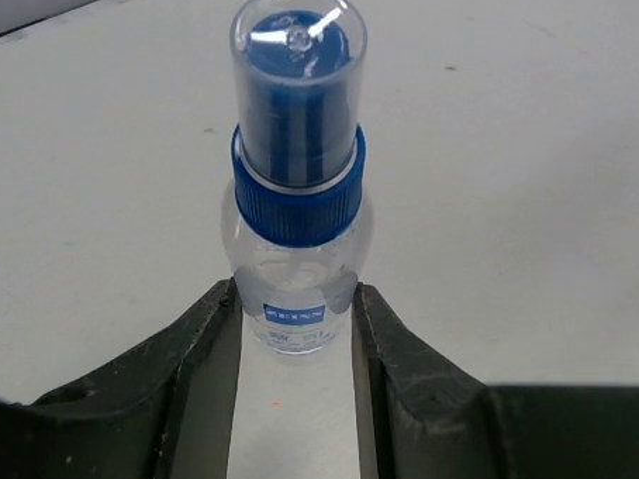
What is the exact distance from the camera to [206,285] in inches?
13.18

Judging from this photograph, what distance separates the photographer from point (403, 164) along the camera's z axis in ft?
1.30

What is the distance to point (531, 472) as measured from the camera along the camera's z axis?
3.6cm

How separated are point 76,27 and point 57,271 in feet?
0.76

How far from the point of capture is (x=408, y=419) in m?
0.06

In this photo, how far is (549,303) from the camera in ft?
1.14

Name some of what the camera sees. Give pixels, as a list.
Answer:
- small clear bottle (296, 173)

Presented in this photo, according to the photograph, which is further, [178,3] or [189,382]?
[178,3]

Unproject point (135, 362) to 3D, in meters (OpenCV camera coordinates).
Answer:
(-0.030, 0.020, 0.091)

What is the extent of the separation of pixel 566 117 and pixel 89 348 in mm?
383

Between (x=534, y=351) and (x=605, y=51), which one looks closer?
(x=534, y=351)

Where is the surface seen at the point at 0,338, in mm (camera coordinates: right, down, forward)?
(-179, 56, 308)

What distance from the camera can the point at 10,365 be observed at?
0.30m

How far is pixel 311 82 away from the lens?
2.57 inches

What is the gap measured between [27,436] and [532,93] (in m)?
0.47

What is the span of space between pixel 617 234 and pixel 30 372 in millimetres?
379

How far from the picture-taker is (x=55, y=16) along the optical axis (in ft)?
1.58

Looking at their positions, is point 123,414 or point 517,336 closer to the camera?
point 123,414
